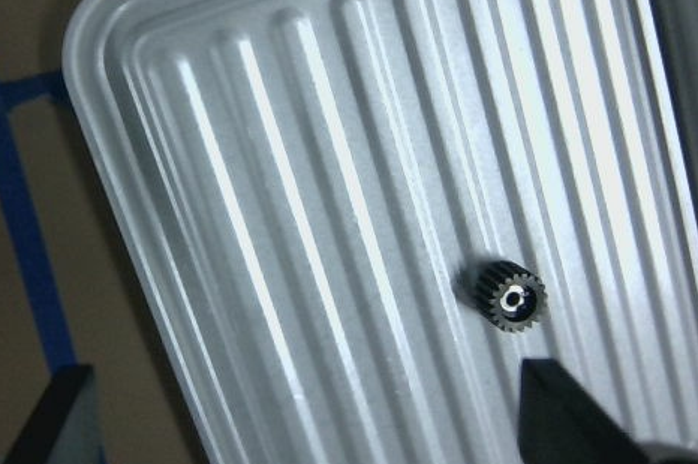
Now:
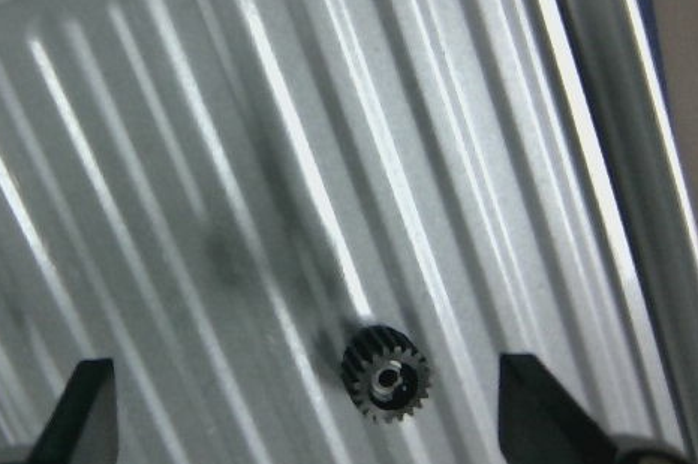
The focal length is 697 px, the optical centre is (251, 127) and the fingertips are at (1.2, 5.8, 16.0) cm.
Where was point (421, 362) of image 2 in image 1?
[540, 287]
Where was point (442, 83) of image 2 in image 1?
[567, 76]
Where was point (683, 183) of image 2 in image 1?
out of view
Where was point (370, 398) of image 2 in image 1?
[501, 312]
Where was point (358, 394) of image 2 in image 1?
[492, 308]
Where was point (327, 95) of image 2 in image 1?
[482, 80]
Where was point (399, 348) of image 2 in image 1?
[525, 274]
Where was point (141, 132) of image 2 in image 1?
[344, 102]
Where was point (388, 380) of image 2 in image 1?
[513, 300]
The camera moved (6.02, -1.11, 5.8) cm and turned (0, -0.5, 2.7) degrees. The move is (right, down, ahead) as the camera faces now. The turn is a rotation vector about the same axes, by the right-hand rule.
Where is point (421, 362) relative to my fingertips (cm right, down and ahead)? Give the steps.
Match in image 1: (540, 287)
Lens distortion: small
With the camera's turn undone = (540, 287) rotated by (0, 0.5, -2.7) degrees = (554, 274)
Shift in x = 554 - 421 = 133 px
Pixels from centre = 554 - 251 = 303 px
Depth = (focal length * move right - pixels from centre * move ahead) / shift = (697 * 6.02 - 303 * 5.8) / 133 = (4195.94 - 1757.4) / 133 = 2438.54 / 133 = 18.3 cm
Right of the camera = (x - centre x) * depth / focal length = (421 - 251) * 18.3 / 697 = 4.5 cm
Down from the camera = (y - centre y) * depth / focal length = (362 - 127) * 18.3 / 697 = 6.2 cm
From the fingertips = (right, down, depth) - fingertips = (4.5, 6.2, 18.3) - (1.2, 5.8, 16.0) = (3.3, 0.4, 2.3) cm
If I closed now, would that point be between the fingertips? no
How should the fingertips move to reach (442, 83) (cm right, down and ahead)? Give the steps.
Match in image 1: (567, 76)
Lens distortion: small
With the camera's turn undone = (567, 76) rotated by (0, 0.5, -2.7) degrees = (572, 61)
Shift in x = 572 - 442 = 130 px
Pixels from centre = 572 - 251 = 321 px
Depth = (focal length * move right - pixels from centre * move ahead) / shift = (697 * 6.02 - 321 * 5.8) / 130 = (4195.94 - 1861.8) / 130 = 2334.14 / 130 = 18.0 cm
Right of the camera = (x - centre x) * depth / focal length = (442 - 251) * 18.0 / 697 = 4.9 cm
Down from the camera = (y - centre y) * depth / focal length = (83 - 127) * 18.0 / 697 = -1.1 cm
From the fingertips = (right, down, depth) - fingertips = (4.9, -1.1, 18.0) - (1.2, 5.8, 16.0) = (3.7, -6.9, 2.0) cm
If I closed now, would that point be between the fingertips? no
